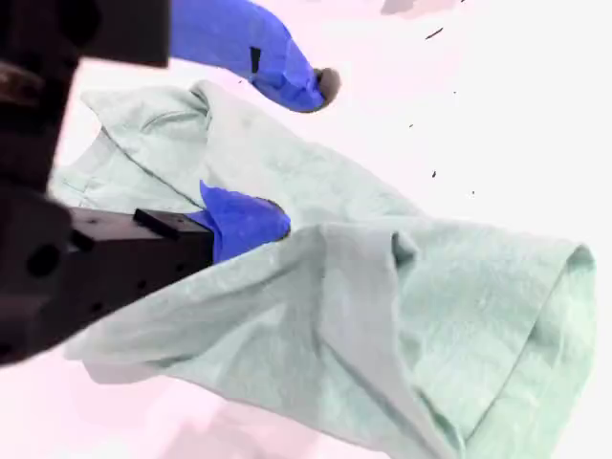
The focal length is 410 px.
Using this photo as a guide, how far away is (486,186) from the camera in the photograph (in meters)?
0.180

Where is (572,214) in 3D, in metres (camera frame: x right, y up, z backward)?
(0.095, 0.003, -0.163)

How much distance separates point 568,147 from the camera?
17.6cm

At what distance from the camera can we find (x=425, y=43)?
0.229m

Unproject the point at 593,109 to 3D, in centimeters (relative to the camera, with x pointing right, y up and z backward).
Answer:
(11.4, 5.3, -18.0)

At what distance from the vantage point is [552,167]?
174 millimetres

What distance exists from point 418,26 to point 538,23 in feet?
0.200

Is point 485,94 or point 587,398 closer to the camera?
point 587,398

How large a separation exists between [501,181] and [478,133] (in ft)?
0.099

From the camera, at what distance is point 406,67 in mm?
226

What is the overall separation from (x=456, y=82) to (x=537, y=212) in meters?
0.088

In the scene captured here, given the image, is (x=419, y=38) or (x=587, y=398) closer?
(x=587, y=398)

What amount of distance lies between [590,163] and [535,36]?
0.084 meters

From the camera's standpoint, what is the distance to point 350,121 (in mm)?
218

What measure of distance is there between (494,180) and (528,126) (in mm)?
33

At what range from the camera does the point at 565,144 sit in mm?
177

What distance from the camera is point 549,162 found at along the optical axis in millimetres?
176

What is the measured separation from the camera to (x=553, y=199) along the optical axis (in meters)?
0.168

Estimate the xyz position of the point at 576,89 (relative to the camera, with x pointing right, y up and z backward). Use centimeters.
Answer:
(11.1, 6.5, -18.8)

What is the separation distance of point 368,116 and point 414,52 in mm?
50
